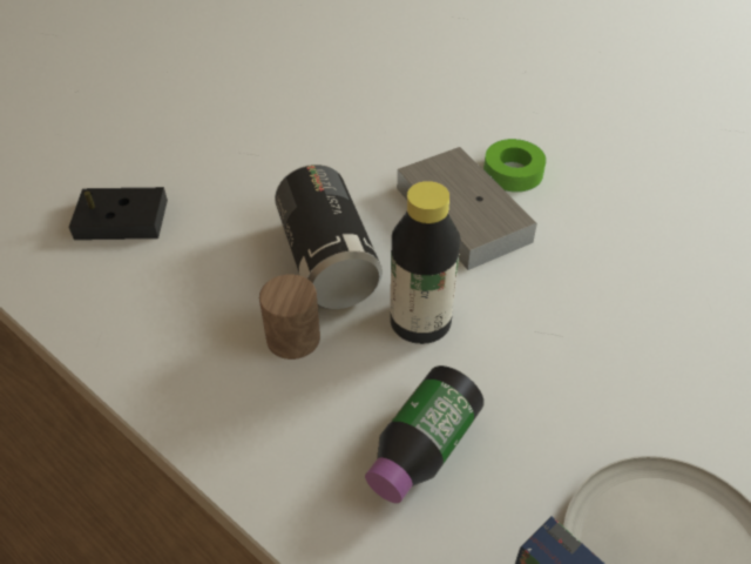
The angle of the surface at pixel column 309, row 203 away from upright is 71 degrees.
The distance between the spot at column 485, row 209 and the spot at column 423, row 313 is 149 mm.
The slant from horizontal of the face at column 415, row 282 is 90 degrees.
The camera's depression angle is 48 degrees.
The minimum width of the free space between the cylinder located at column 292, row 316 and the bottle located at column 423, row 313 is 59 mm.
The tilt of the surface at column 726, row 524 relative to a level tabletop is 0 degrees.
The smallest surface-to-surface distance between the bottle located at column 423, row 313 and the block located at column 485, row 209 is 46 mm.
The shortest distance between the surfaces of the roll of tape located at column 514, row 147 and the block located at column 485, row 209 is 13 mm.
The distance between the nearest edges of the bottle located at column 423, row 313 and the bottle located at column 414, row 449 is 47 mm.
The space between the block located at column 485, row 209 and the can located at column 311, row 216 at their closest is 61 mm.
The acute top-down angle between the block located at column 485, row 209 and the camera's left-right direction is 61 degrees.
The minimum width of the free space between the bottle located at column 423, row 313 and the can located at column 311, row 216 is 13 mm.
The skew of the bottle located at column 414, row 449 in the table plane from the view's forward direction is 35 degrees.
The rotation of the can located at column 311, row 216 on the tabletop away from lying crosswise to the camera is 72 degrees.
